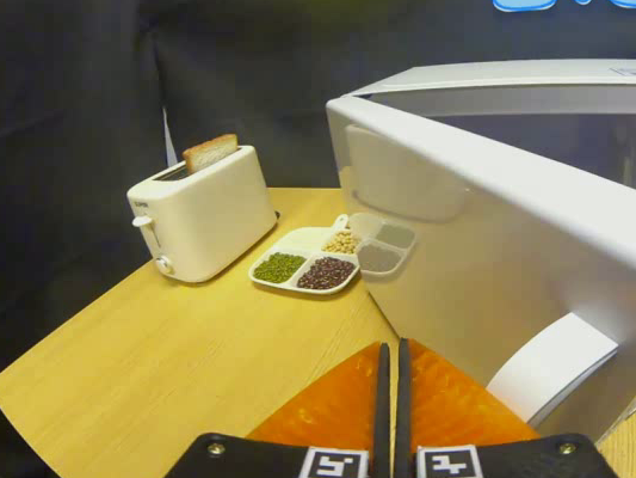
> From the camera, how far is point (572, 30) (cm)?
45.6 cm.
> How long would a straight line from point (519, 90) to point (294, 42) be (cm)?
60.5 cm.
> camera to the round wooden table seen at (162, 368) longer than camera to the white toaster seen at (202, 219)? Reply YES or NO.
NO.
